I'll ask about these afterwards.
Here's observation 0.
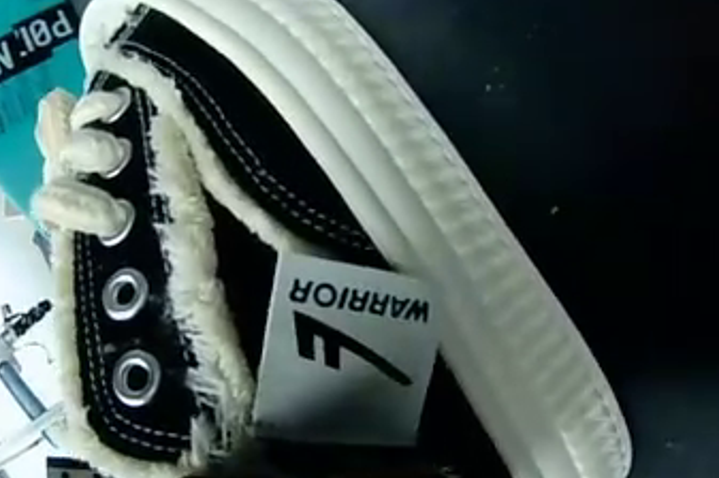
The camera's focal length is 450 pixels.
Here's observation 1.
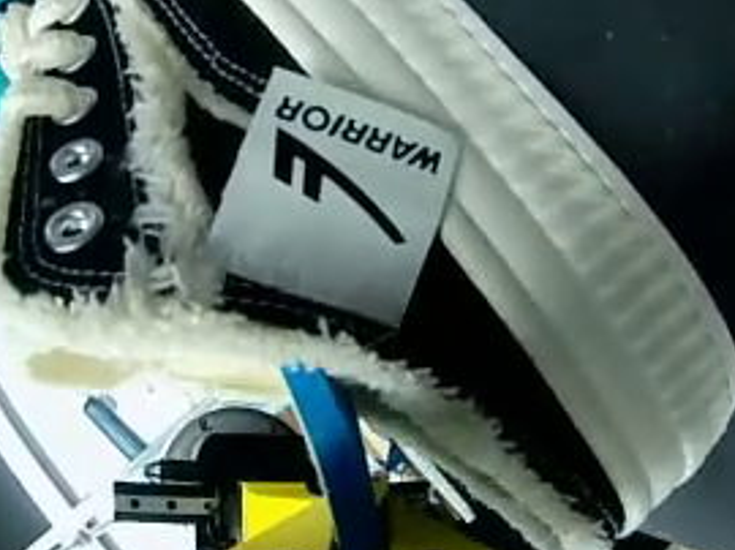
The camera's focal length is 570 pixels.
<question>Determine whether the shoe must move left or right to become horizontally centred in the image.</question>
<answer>Left</answer>
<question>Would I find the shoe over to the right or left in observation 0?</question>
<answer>Left</answer>
